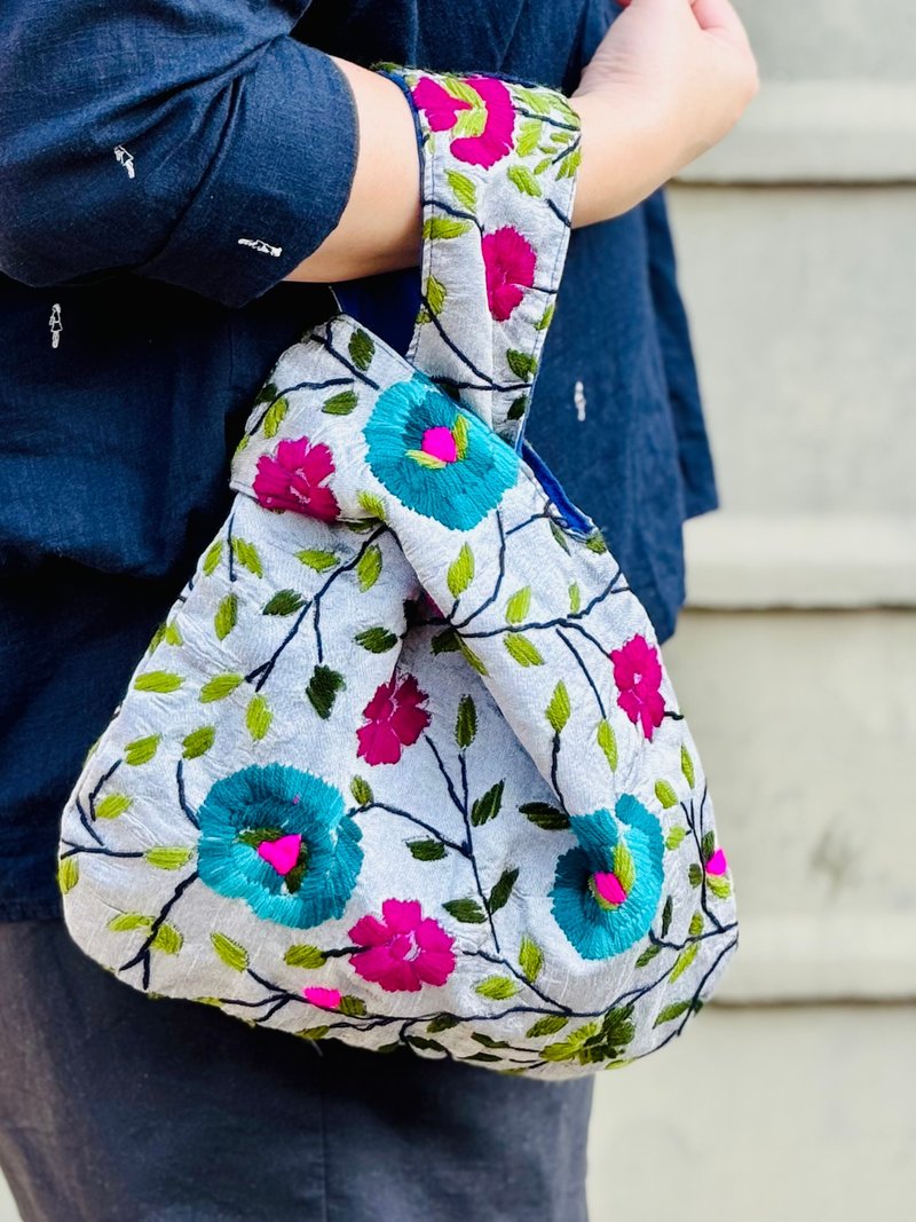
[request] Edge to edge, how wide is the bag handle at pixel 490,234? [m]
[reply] The width of the bag handle at pixel 490,234 is 0.059 m.
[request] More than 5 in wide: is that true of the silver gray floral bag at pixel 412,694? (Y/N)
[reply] Y
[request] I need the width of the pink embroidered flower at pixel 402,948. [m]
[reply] The pink embroidered flower at pixel 402,948 has a width of 0.043 m.
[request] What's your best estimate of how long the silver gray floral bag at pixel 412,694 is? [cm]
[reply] From one end to the other, the silver gray floral bag at pixel 412,694 is roughly 39.1 cm.
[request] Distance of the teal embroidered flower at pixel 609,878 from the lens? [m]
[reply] The range from the camera to the teal embroidered flower at pixel 609,878 is 0.829 m.
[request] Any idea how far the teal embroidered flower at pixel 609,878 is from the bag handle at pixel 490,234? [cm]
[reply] Going straight from the teal embroidered flower at pixel 609,878 to the bag handle at pixel 490,234 covers 26.8 cm.
